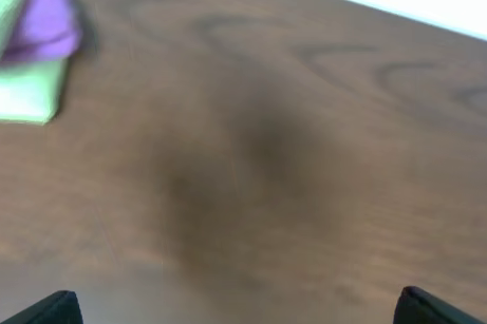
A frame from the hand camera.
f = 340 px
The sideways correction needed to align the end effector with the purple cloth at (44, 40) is 13.9 cm left.
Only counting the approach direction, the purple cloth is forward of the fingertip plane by 20.3 cm.
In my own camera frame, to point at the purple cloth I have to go up.
